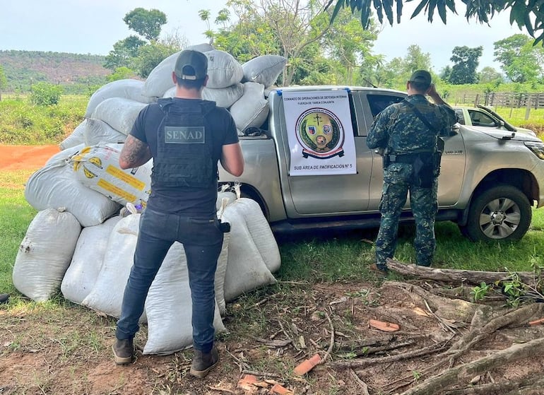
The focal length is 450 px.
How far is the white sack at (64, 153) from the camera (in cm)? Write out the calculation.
Edge pixels: (45, 166), (81, 143)
True size ≈ 40.5 cm
Apparent size = sqrt((81 - 45)^2 + (166 - 143)^2) = 43 px
Depth = focal length * true size / apparent size = 450 * 40.5 / 43 = 423.8 cm
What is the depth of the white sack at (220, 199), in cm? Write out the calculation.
Edge pixels: (216, 199), (236, 199)
True size ≈ 17.0 cm
Apparent size = 236 - 216 = 20 px
Depth = focal length * true size / apparent size = 450 * 17.0 / 20 = 382.5 cm
